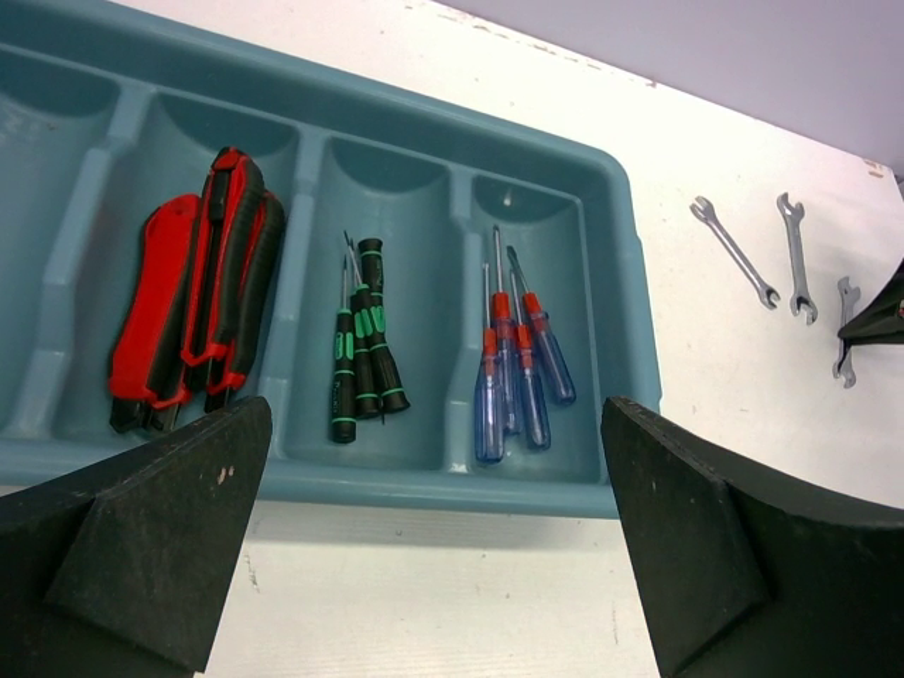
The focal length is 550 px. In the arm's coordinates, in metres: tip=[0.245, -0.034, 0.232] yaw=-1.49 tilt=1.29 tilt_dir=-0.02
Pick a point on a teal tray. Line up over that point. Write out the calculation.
Teal tray: pixel (123, 99)
Spot straight below the gripper: (339, 487)
Error right in the image ≈ -0.160 m
Error up in the image ≈ 0.253 m
Image right, in the arm's axes = (cos(yaw), sin(yaw)) = (cos(-1.49), sin(-1.49)) = (0.081, -0.997)
Image up, in the arm's axes = (-sin(yaw), cos(yaw)) = (0.997, 0.081)
Move = error right × image right + error up × image up = -0.160 × (0.081, -0.997) + 0.253 × (0.997, 0.081) = (0.239, 0.180) m
New position = tip + move = (0.245, -0.034) + (0.239, 0.180) = (0.484, 0.146) m
Length of the move = √(0.239² + 0.180²) = 0.299 m
Lined up before moving (within 0.02 m)? 0.299 ≥ 0.02, so no
